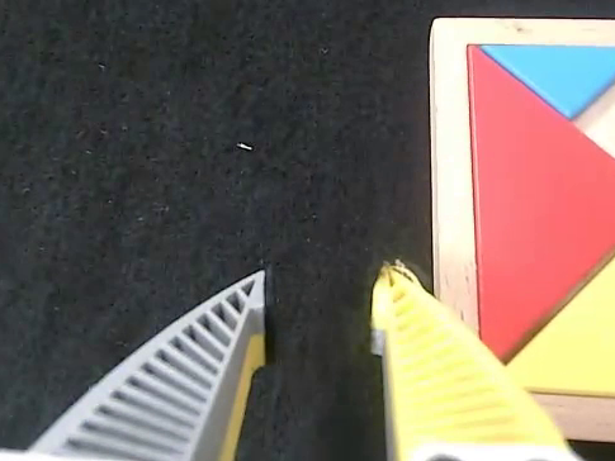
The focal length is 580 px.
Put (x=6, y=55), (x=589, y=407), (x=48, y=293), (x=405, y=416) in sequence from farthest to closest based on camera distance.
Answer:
(x=6, y=55)
(x=48, y=293)
(x=589, y=407)
(x=405, y=416)

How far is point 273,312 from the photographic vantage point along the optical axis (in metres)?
0.16

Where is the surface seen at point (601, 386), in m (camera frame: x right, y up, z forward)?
(0.070, -0.037, 0.141)

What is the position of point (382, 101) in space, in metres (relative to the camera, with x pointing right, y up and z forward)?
(0.023, 0.039, 0.173)

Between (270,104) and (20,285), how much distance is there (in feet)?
0.29

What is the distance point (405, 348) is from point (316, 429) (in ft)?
0.16

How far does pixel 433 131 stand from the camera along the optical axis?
0.545 ft

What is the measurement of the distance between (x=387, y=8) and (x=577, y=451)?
136 mm

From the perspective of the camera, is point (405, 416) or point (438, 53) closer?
point (405, 416)

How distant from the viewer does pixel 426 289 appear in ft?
0.51

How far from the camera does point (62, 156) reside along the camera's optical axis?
0.17 meters

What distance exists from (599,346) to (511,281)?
0.081 feet

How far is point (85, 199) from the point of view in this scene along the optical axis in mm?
170

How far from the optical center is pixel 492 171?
0.518 ft

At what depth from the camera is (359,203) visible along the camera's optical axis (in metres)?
0.16

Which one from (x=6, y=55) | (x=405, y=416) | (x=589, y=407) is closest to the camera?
(x=405, y=416)

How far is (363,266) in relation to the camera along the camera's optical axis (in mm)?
159

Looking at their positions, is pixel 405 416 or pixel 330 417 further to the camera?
pixel 330 417

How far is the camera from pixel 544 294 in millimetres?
148

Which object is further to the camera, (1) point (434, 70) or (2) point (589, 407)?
(1) point (434, 70)

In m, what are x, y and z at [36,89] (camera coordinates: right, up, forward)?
(-0.087, 0.045, 0.182)

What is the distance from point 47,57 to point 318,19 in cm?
8.9

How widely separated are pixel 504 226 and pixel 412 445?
0.08 metres
